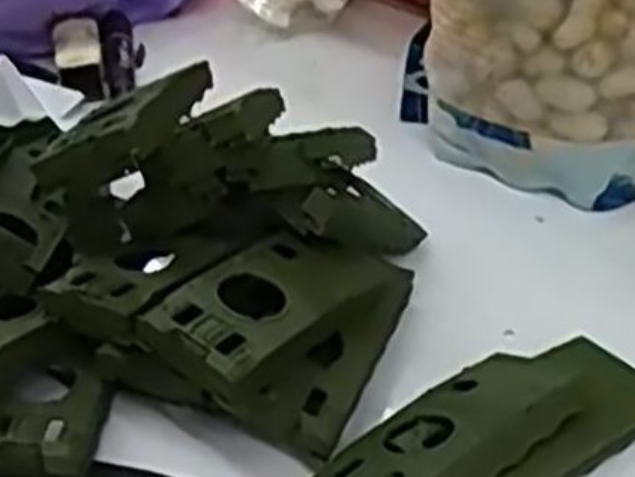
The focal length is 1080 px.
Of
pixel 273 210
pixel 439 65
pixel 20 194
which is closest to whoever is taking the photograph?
pixel 273 210

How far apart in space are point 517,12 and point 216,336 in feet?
0.735

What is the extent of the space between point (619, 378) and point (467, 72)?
18.0cm

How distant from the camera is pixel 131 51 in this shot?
2.168 ft

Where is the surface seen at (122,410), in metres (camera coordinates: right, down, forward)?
(-0.079, 0.070, 0.431)

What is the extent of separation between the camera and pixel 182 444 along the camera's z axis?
422mm

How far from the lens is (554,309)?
19.23 inches

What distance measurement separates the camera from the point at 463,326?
47.5 centimetres

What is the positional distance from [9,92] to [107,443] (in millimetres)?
261

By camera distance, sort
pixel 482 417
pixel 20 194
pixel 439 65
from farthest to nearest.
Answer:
pixel 439 65
pixel 20 194
pixel 482 417

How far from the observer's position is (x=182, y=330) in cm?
38.4

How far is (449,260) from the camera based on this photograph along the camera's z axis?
0.513 m

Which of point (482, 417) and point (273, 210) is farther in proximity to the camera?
point (273, 210)

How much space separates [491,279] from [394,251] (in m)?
0.045

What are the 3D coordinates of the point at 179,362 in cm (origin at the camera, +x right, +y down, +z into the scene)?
(-4.9, 4.5, 38.5)

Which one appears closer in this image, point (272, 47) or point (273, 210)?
point (273, 210)

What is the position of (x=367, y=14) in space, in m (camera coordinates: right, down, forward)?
(0.030, -0.141, 0.696)

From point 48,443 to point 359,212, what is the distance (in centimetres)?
15.9

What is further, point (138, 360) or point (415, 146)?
point (415, 146)

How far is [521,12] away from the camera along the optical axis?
51.0 centimetres

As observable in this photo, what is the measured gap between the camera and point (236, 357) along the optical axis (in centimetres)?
37.8

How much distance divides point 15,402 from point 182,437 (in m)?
0.067

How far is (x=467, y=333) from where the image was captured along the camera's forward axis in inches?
18.49
